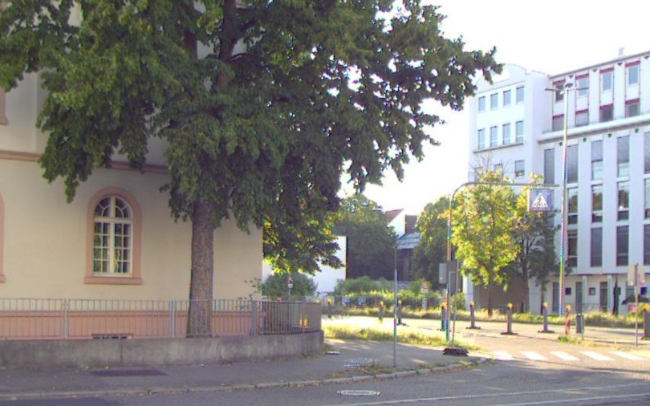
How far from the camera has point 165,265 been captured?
2143cm

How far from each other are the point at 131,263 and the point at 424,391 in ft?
34.3

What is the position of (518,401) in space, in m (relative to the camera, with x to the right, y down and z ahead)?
(2.93, 2.90, 11.87)

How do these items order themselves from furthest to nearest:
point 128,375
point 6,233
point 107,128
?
point 6,233 > point 107,128 > point 128,375

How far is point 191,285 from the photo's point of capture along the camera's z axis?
742 inches

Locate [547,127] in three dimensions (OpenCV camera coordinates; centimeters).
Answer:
(2006, -639, 7357)

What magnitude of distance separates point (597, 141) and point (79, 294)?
190 ft

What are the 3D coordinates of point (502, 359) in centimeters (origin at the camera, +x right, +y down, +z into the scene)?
(494, 422, 2196)

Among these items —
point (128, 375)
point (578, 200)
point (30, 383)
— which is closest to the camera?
point (30, 383)

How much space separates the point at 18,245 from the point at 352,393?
10532 millimetres

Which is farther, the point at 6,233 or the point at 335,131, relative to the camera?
the point at 6,233

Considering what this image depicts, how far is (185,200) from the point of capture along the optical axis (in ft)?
61.3

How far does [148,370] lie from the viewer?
49.5 ft

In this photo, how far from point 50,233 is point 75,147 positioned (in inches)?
131

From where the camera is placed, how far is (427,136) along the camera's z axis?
18864 mm

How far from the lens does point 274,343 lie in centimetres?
1931

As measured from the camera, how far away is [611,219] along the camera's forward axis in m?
67.5

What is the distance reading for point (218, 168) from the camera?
54.1ft

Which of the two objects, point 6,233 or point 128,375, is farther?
point 6,233

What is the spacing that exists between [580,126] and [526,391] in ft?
199

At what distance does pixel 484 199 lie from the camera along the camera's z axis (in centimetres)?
5316

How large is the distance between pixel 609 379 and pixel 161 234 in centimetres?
1187

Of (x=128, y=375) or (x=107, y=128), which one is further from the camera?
(x=107, y=128)
